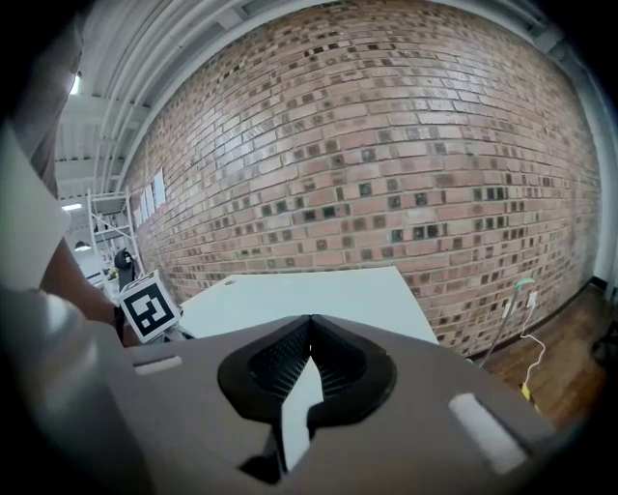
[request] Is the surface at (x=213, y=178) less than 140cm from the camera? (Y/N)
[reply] Y
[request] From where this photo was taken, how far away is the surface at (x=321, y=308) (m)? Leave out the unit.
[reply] 0.348
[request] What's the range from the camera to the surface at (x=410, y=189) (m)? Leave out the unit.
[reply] 0.436
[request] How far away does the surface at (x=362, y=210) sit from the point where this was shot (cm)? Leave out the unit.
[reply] 50.2
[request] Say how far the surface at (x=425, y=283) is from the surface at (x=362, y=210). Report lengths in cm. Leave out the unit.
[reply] 39.5
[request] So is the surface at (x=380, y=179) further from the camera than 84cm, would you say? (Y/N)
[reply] N
